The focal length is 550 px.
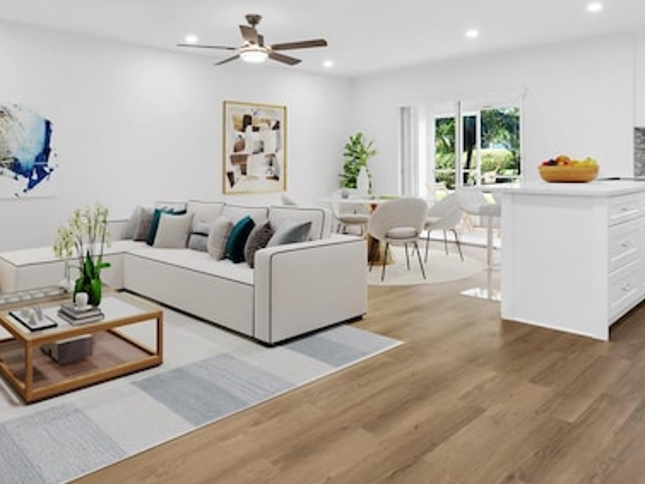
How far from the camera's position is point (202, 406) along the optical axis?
8.95 feet

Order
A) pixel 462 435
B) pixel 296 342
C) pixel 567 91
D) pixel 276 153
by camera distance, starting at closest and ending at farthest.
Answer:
pixel 462 435
pixel 296 342
pixel 567 91
pixel 276 153

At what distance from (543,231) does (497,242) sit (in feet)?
13.5

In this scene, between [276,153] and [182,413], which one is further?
[276,153]

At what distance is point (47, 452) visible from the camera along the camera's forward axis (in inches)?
89.5

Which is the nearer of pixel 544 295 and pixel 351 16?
pixel 544 295

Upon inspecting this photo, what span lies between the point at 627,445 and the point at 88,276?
281 cm

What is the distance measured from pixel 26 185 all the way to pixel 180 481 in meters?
4.30

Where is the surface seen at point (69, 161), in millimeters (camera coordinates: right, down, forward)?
(-2715, -865, 5633)

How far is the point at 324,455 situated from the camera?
90.9 inches

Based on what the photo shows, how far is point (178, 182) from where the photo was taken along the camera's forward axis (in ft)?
22.0

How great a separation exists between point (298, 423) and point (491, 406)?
96 cm

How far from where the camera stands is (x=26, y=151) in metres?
5.30

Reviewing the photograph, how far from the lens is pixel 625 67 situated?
6.17m

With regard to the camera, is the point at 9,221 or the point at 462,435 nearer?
the point at 462,435

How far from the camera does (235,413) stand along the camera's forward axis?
105 inches

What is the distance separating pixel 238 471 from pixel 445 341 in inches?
77.2

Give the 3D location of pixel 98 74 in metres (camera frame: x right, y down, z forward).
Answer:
(-2.51, -1.87, 5.82)

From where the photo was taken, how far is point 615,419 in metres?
2.68

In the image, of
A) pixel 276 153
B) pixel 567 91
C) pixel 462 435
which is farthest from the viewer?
pixel 276 153

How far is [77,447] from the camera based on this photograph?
7.62 feet

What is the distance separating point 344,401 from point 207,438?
28.8 inches

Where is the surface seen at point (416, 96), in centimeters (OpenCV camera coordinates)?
(139, -218, 806)
